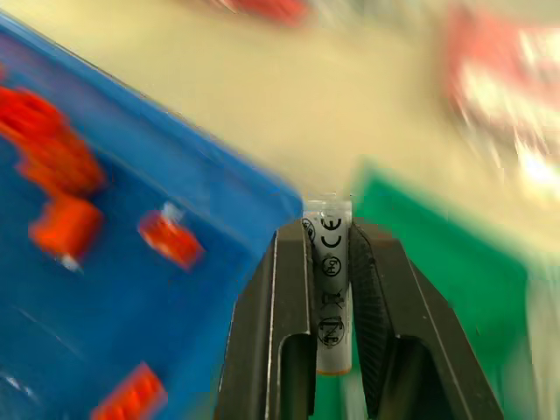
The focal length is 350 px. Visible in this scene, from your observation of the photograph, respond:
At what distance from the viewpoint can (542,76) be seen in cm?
32.9

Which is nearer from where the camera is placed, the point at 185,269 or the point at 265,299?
the point at 265,299

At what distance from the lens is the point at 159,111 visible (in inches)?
7.65

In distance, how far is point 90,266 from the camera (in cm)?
19.9

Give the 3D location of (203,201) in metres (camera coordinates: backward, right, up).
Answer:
(-0.218, -0.046, 0.005)

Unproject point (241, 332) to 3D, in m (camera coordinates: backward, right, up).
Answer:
(-0.059, -0.006, -0.021)

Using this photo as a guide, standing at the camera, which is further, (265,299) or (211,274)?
(211,274)

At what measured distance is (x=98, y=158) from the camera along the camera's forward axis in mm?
222

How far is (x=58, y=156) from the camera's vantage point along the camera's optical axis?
8.30 inches

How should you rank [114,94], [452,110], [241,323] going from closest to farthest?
[241,323] → [114,94] → [452,110]

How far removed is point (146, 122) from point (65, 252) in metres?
0.087

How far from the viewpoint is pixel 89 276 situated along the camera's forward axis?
0.196m

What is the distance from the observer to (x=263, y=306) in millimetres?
62

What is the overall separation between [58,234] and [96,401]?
0.091m

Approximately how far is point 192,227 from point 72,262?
7.1cm

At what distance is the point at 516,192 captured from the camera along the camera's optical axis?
291 millimetres

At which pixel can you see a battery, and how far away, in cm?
(329, 289), 9.1 cm

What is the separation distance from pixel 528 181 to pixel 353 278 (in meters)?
0.299
